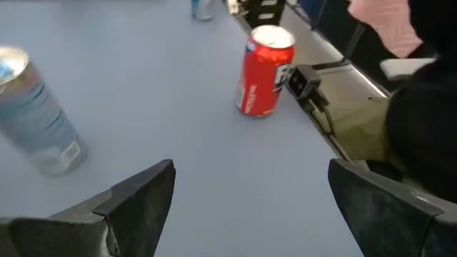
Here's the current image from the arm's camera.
### If a printer prints this photo starting from its top edge, which of the red can @ (268, 56) or the silver-blue can @ (36, 125) gets printed first?
the red can

### Scanning the image column by column from right to left, which do you reach first, the silver-blue can @ (36, 125) or the red can @ (268, 56)?
the red can

### To look directly at the silver-blue can @ (36, 125), should a person facing the camera head-on turn left or right?
right

